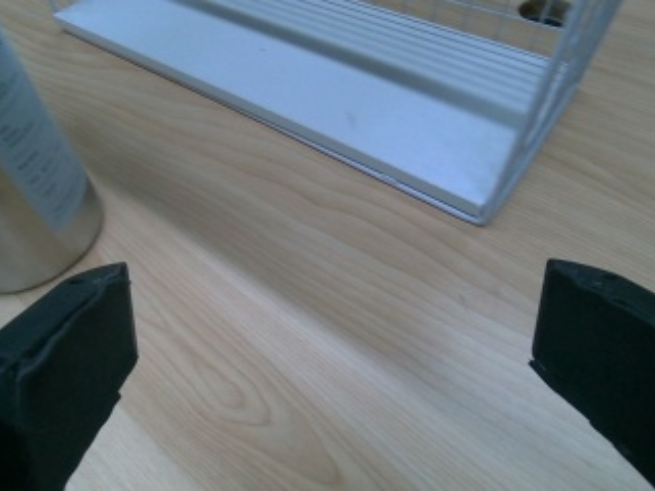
Quick check: how far is point (185, 187) from point (89, 340)? Answer in centimeters. A rough figure will do.
21 cm
In this photo, does point (166, 346) lie less than 10 cm from the point the shot was taken from?
no
What's the z-distance of point (185, 187) from the camera? Answer in centimeters. A rough figure will do.
26 cm
Which is the more distant of point (89, 340) and point (621, 99)?
point (621, 99)
What depth would a depth sensor at the camera report for point (631, 213)? Answer in centimeters. A rough figure will do.
25 cm
distance from point (299, 39) to point (166, 346)? Answer in centimeters. A rough figure will do.
25 cm
What's the z-distance of point (66, 301) from the camera? Answer in centimeters. A rough figure will do.
7 cm
